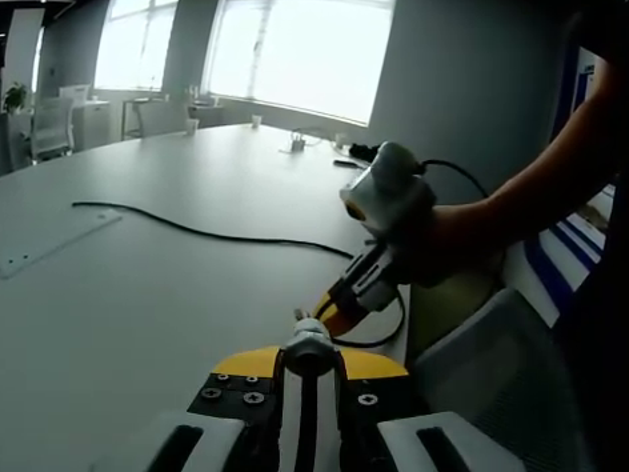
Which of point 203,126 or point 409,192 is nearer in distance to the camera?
point 409,192

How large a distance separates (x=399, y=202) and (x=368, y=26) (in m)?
2.360

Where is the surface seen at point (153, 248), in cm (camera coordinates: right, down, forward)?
(-27.7, 2.4, 43.1)

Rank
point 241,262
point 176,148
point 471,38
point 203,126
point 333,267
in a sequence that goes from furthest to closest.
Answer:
point 203,126 > point 471,38 > point 176,148 > point 333,267 > point 241,262

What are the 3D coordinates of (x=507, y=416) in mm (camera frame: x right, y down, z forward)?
(182, 173, 178)

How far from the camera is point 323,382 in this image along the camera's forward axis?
0.289m

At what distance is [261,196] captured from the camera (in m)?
0.741

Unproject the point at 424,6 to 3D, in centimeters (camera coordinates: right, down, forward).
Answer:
(88.6, -179.1, 154.0)

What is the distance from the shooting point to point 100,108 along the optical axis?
7.904ft

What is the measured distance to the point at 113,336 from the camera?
0.847ft

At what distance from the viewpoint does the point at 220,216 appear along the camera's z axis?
587mm

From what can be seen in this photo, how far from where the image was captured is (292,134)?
1.825 m

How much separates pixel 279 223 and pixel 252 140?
37.72 inches

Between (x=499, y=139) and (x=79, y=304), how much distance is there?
244.3 cm

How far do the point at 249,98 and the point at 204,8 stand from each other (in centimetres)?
130.4

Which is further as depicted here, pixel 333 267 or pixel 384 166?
pixel 333 267

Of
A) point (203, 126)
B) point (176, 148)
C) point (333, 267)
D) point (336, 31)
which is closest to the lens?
point (333, 267)

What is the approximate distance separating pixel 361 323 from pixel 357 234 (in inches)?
11.83

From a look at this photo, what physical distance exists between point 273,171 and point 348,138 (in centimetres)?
142.6

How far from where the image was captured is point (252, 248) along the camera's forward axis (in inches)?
19.98

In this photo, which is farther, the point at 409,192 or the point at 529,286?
the point at 529,286

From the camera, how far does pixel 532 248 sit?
161.5 centimetres

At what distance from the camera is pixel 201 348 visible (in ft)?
0.957
